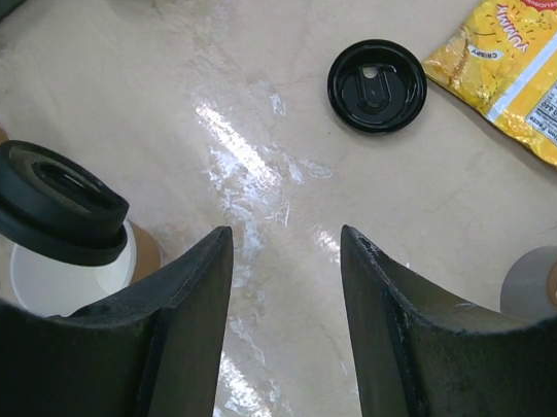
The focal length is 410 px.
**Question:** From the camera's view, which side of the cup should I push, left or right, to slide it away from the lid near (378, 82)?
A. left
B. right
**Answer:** B

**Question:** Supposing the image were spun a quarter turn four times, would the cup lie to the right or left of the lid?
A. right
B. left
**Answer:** B

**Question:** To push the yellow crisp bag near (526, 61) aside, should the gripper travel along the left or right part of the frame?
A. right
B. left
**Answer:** A

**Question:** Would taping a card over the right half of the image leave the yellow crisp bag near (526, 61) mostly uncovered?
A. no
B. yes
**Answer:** A

